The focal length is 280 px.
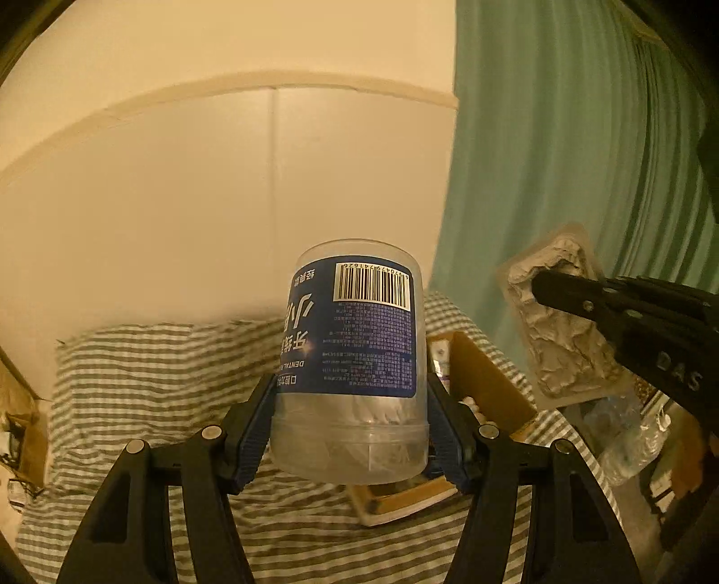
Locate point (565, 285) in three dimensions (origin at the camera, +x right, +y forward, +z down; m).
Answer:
(0.089, 0.089, -0.009)

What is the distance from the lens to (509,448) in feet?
0.196

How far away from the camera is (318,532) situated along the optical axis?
0.218 metres

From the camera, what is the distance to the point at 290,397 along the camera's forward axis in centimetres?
8.1

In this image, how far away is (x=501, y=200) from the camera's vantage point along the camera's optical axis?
2.002ft

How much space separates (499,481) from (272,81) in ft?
1.483

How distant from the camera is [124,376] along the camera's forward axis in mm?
334

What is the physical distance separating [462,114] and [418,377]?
548 mm

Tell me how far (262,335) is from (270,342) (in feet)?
0.065

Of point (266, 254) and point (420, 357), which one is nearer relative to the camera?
point (420, 357)

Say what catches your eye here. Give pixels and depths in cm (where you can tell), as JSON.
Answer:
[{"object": "clear plastic jar", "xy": [352, 359]}, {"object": "striped bedding", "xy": [148, 381], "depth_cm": 35.7}, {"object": "box", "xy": [485, 381], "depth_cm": 31.3}]

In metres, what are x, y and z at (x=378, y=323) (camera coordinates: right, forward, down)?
(0.008, 0.084, 0.005)

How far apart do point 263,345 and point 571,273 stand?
0.433 metres

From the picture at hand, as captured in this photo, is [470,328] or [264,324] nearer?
[264,324]

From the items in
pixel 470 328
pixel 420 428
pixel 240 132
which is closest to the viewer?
pixel 420 428

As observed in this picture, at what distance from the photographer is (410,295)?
0.094 meters

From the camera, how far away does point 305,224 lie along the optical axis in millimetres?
432

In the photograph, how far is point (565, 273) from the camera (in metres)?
0.094
